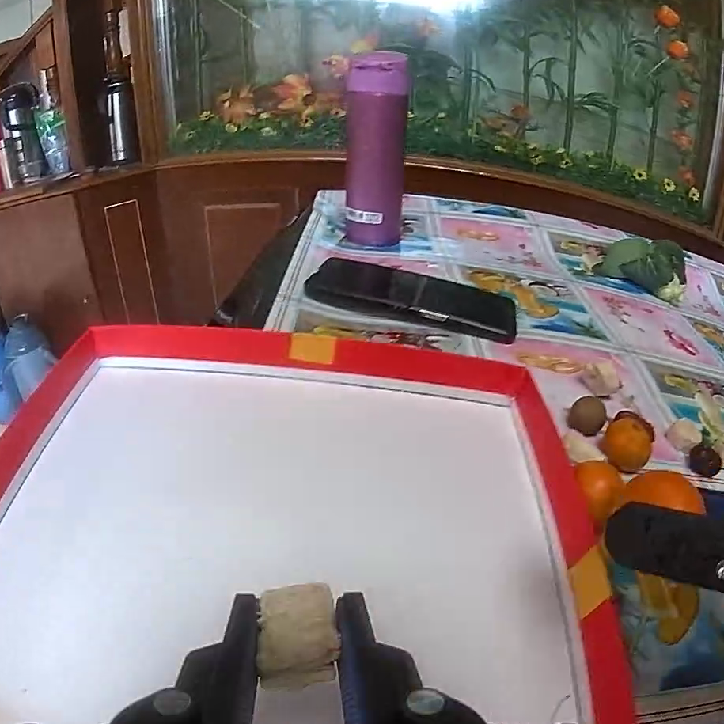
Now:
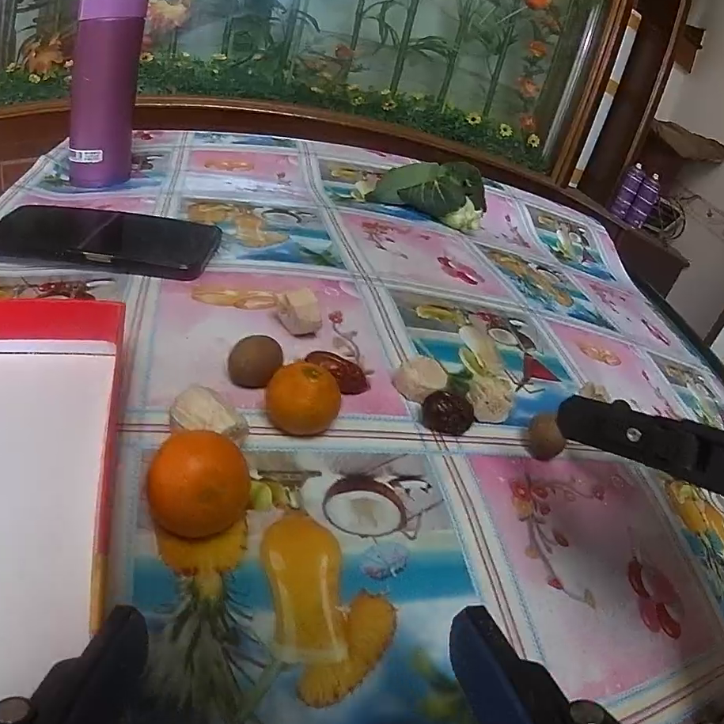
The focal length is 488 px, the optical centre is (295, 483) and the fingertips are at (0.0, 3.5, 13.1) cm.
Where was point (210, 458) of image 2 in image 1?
[611, 481]
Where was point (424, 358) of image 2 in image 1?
[684, 419]
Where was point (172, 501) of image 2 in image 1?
[593, 508]
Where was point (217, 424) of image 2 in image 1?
[596, 460]
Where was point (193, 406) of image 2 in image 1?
[579, 446]
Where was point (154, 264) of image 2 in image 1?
[480, 327]
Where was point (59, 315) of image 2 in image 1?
[473, 370]
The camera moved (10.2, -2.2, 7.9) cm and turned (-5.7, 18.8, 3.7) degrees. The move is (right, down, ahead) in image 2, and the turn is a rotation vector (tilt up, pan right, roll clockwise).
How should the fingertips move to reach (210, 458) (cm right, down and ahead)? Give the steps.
Match in image 1: (611, 481)
Lens distortion: too large to triangulate
Depth by eye ≈ 14.9 cm
Right of the camera = (x − centre x) × depth / focal length = (210 − 295) × 14.9 / 488 = -2.6 cm
Down from the camera = (y − centre y) × depth / focal length = (458 − 483) × 14.9 / 488 = -0.8 cm
Offset = (right, down, depth) − fingertips = (-2.6, -0.8, 14.9) − (0.0, 3.5, 13.1) = (-2.6, -4.3, 1.8) cm
Between the fingers? no
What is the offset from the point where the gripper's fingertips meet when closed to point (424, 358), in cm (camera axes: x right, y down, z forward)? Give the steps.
Match in image 1: (684, 419)
Lens distortion: too large to triangulate
Depth by eye ≈ 24.0 cm
Right of the camera ≈ 6.6 cm
Down from the camera ≈ -6.4 cm
Offset = (right, down, depth) − fingertips = (6.6, -6.4, 24.0) − (0.0, 3.5, 13.1) = (6.6, -9.9, 10.9) cm
Between the fingers? no
